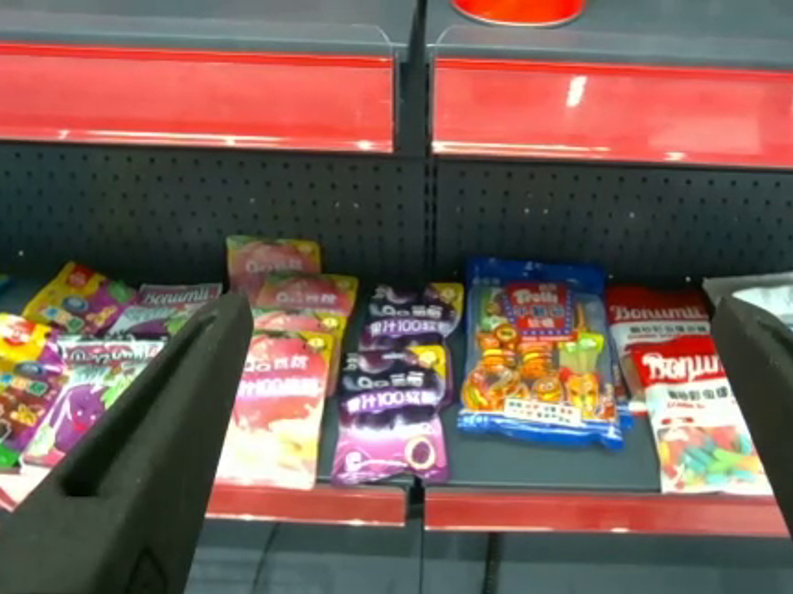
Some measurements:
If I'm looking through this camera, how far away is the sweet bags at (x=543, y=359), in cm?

61.7 cm

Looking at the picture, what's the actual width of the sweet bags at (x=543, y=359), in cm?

15.1 cm

